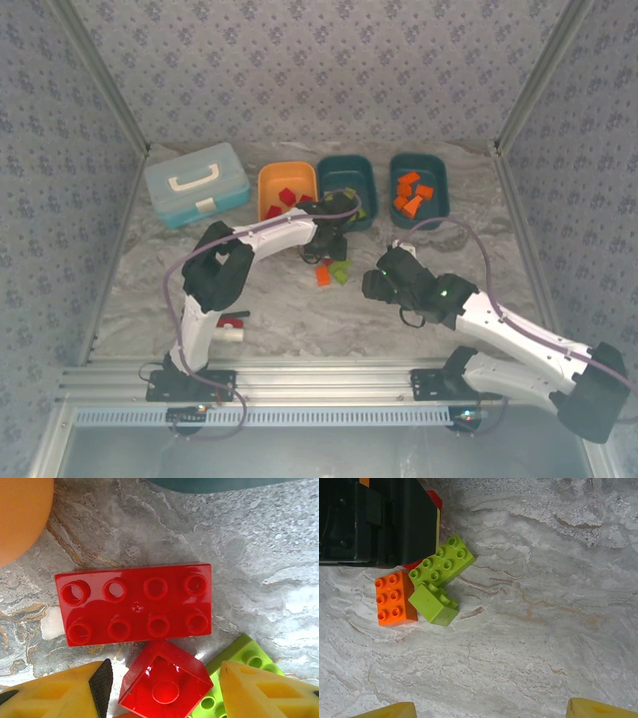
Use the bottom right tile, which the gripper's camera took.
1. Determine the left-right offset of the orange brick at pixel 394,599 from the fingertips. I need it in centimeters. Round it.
left: 9 cm
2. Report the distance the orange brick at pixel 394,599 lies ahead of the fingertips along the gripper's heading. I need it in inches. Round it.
about 6 in
